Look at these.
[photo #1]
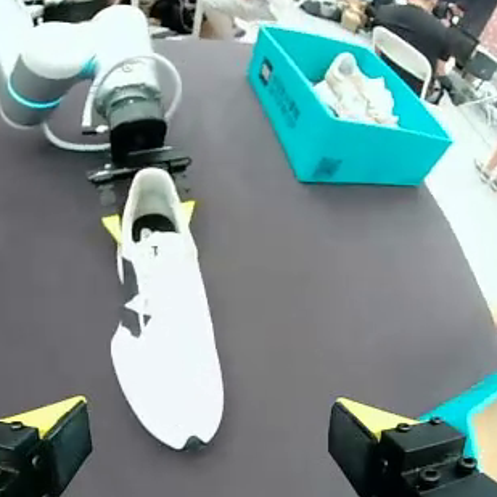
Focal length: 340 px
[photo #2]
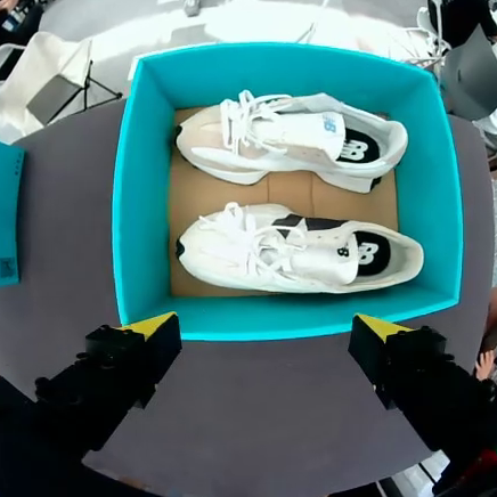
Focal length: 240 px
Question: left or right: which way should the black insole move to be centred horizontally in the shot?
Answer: left

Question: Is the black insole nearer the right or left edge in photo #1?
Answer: left

